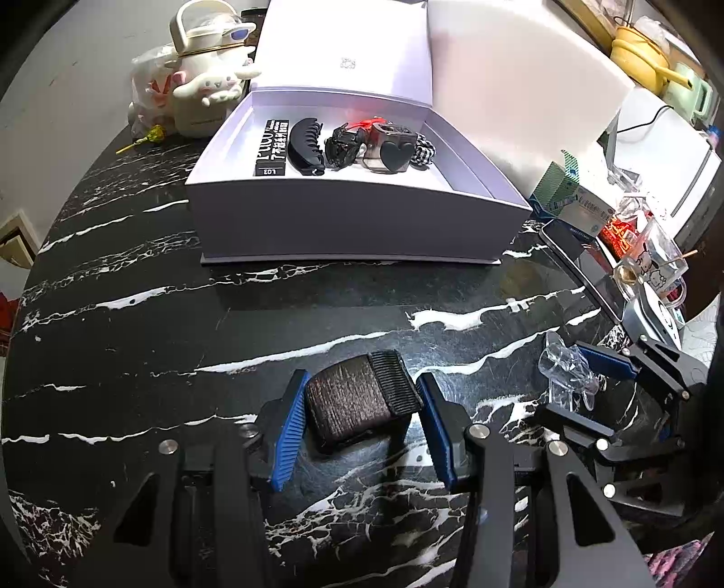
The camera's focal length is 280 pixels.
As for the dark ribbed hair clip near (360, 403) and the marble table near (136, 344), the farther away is the marble table.
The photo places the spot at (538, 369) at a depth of 6.2 inches.
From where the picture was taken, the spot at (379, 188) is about 5.3 inches away.
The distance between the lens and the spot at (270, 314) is 5.7 inches.
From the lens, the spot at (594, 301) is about 8.6 inches away.
